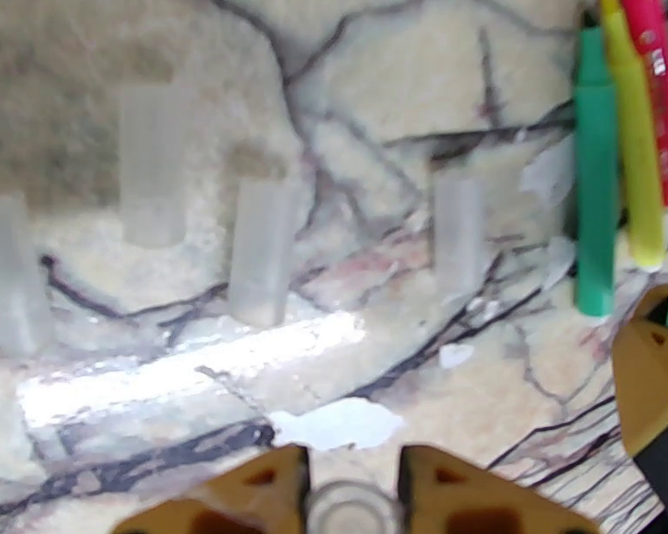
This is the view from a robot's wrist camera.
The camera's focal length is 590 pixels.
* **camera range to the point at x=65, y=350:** 0.14 meters
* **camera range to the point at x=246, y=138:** 0.14 meters
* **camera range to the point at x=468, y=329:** 0.20 meters
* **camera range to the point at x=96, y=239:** 0.13 meters
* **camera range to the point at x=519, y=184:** 0.19 meters
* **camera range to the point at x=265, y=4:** 0.13 meters
